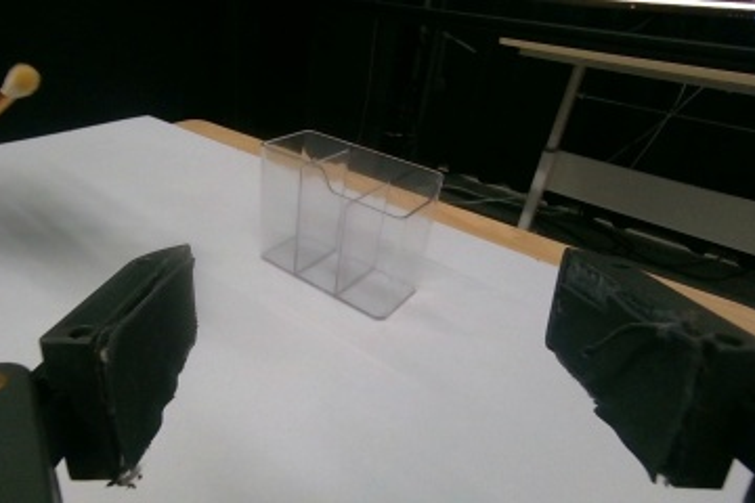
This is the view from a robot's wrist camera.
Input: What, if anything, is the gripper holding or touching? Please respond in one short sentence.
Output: The gripper is not holding or touching anything.
Input: For my lab report, what is the width of the organizer seen at (351, 221), in m?
Output: 0.133 m
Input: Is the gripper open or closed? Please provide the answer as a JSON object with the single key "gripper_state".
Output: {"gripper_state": "open"}
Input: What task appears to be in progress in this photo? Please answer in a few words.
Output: Approaching a clear compartmented container
